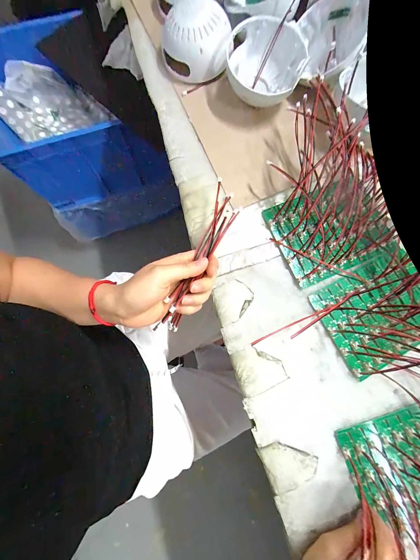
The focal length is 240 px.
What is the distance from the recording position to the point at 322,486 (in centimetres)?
28.9

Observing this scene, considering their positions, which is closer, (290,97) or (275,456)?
(275,456)

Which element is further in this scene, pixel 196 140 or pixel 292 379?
pixel 196 140

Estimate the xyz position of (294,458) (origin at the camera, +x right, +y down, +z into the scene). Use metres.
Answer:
(0.103, 0.217, 0.292)

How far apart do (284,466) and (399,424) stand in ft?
0.502

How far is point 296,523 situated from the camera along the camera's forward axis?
0.929ft

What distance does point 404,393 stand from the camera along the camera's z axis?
312 mm

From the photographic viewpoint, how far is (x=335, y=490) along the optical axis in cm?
29.0

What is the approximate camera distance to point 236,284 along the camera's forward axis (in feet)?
1.075

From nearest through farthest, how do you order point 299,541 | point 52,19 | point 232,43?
point 299,541 → point 232,43 → point 52,19

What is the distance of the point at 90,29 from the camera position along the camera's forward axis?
1.591 feet

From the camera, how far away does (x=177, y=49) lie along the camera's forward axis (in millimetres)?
335

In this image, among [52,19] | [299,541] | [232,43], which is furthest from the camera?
[52,19]

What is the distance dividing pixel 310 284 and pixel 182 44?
0.374 m

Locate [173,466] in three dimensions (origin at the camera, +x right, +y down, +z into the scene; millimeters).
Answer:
(-75, 380, 488)

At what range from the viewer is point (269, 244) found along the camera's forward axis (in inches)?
13.41

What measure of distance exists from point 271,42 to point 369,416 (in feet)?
1.740

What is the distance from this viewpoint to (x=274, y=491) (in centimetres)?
28.8

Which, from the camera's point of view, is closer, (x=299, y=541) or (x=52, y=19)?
(x=299, y=541)

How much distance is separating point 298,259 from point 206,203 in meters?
0.151

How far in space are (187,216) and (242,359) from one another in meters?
0.213

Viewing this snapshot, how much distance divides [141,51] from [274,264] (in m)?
0.417

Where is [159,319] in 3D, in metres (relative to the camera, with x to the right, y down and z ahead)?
(-0.062, 0.048, 0.295)
